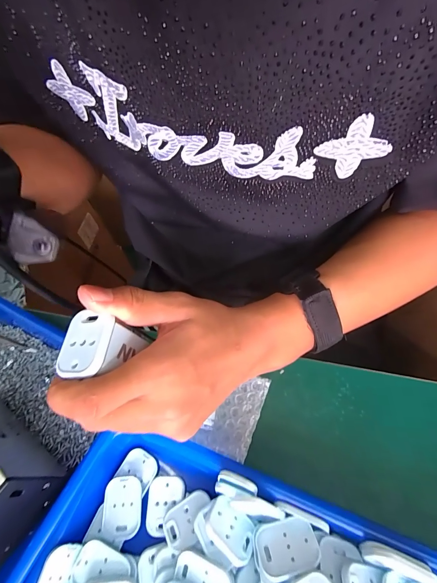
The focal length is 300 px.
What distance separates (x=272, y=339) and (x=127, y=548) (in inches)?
7.56

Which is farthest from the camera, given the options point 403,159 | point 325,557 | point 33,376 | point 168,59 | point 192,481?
point 33,376

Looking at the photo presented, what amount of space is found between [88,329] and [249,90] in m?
0.15

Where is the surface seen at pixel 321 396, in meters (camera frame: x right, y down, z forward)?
(0.096, 0.098, 0.281)

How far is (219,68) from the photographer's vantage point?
143 mm

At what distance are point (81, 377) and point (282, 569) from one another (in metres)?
0.18

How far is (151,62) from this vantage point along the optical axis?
15.7 centimetres

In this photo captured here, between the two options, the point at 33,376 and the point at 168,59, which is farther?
the point at 33,376

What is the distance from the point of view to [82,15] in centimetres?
15.4

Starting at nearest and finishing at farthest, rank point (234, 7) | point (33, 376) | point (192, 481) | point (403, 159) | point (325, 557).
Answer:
point (234, 7)
point (403, 159)
point (325, 557)
point (192, 481)
point (33, 376)

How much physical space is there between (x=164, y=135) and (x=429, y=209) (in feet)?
0.67

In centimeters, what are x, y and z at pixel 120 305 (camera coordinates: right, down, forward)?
(-5.4, 0.8, 16.8)

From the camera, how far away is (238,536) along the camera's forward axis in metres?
0.22

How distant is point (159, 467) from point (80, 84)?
29.5 centimetres

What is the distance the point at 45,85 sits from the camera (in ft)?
0.72

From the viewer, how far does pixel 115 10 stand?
147 mm

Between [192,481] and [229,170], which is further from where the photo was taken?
[192,481]

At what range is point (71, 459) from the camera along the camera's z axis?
0.26 meters

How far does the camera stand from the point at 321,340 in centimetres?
22.6

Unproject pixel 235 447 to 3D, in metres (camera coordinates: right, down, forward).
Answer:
(0.015, 0.136, 0.263)

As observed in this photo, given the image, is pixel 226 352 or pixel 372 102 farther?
pixel 226 352

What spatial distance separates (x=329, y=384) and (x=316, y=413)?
3.1 centimetres

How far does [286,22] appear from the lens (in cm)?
12.6
